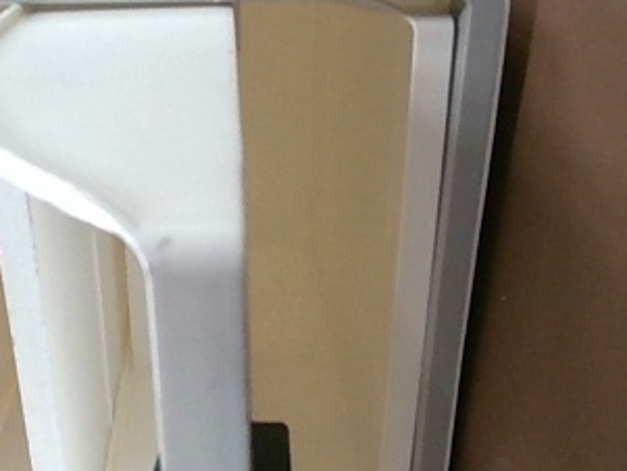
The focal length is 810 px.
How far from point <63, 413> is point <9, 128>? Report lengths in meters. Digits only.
0.195
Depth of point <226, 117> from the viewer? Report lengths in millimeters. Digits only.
140
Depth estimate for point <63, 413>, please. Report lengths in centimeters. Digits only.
30.2
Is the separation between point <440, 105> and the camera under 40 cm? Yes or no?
Yes.
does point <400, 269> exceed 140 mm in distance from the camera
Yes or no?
Yes.
